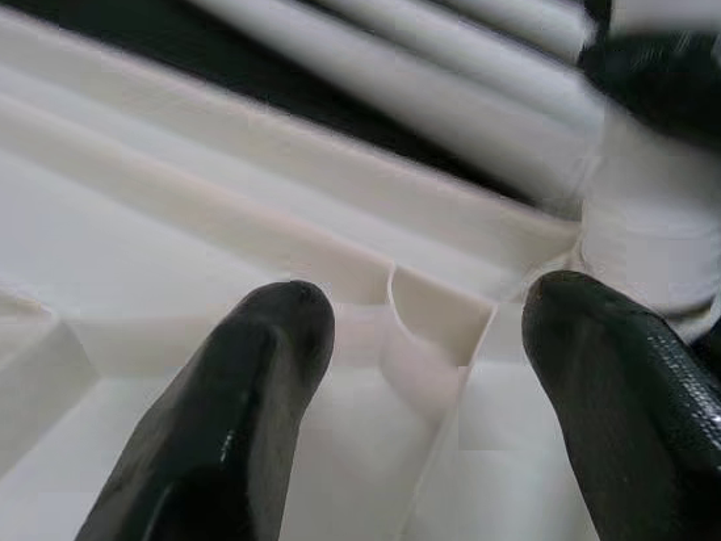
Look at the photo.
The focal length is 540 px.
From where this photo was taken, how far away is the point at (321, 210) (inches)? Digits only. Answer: 8.3
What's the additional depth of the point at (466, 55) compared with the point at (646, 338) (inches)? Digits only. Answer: 8.4
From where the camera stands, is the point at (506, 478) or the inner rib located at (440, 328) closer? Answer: point at (506, 478)
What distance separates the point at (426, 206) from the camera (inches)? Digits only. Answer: 8.2
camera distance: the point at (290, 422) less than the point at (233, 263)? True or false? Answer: true
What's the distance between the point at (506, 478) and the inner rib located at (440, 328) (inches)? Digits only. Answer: 2.0
